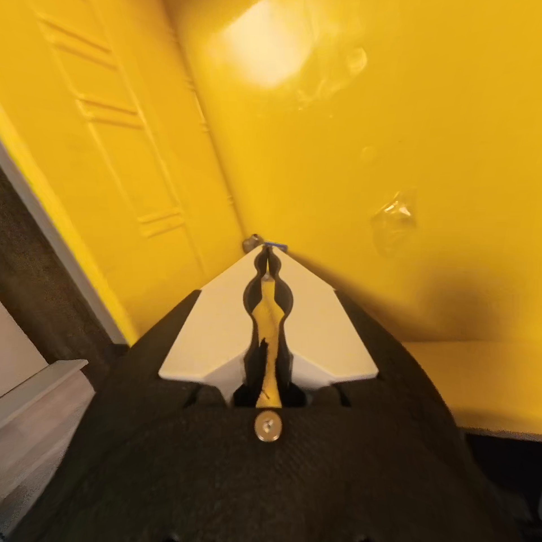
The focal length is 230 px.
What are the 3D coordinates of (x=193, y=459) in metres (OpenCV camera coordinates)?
(-0.015, 0.037, 0.045)

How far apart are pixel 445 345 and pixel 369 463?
15.3 cm

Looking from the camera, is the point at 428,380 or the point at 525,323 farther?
the point at 525,323

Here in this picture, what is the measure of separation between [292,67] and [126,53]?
0.263 feet

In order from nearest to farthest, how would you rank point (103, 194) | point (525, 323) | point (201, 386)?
point (201, 386) → point (103, 194) → point (525, 323)

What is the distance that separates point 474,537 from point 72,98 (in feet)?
0.515

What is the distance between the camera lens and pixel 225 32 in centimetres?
12.4

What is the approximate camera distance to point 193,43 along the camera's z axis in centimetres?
13.1

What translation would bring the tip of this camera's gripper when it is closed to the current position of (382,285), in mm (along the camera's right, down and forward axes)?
(76, 25, 4)

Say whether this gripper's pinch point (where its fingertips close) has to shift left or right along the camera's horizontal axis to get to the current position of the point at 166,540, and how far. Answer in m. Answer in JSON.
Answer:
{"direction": "left", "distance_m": 0.017}

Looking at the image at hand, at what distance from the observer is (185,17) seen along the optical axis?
127 millimetres

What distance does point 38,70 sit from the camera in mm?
75

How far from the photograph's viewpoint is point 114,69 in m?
0.098

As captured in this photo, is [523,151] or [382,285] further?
[382,285]

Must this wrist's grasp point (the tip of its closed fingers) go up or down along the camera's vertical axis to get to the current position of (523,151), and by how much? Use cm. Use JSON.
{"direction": "up", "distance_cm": 4.2}

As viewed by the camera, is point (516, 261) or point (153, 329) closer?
point (153, 329)

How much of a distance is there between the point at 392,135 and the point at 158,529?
16.5 centimetres

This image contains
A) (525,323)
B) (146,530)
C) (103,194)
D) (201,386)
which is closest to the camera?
(146,530)

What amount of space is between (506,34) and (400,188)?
0.222 ft

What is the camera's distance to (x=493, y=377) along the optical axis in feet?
0.434

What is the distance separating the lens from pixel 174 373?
64 mm

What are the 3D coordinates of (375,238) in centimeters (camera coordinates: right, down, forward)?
(6.7, -2.1, 14.5)

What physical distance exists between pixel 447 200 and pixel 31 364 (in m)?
2.672

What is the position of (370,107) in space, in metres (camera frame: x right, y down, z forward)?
(0.052, -0.086, 0.120)

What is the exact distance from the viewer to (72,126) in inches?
3.24

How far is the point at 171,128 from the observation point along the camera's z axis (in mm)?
123

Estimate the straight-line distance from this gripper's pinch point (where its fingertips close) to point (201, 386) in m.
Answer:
0.103
